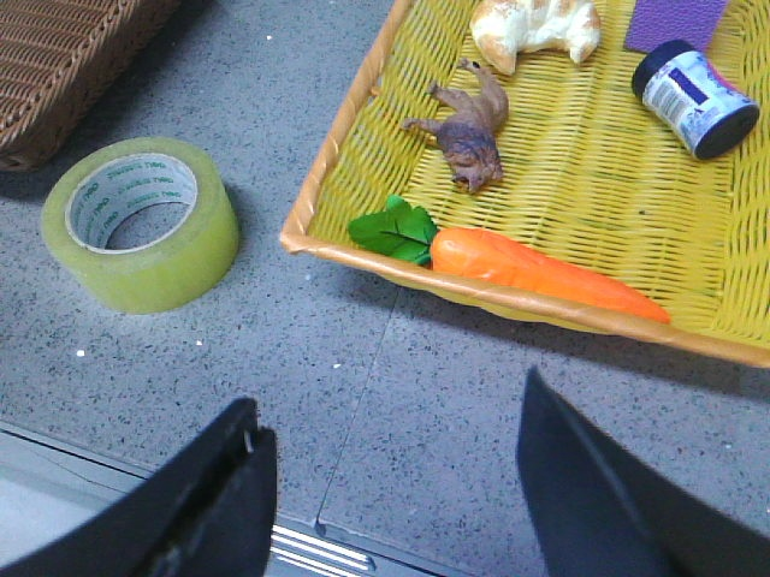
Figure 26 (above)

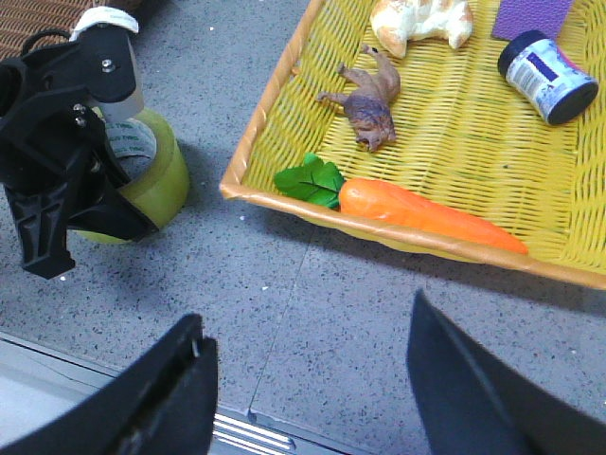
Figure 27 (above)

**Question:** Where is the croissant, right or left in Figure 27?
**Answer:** right

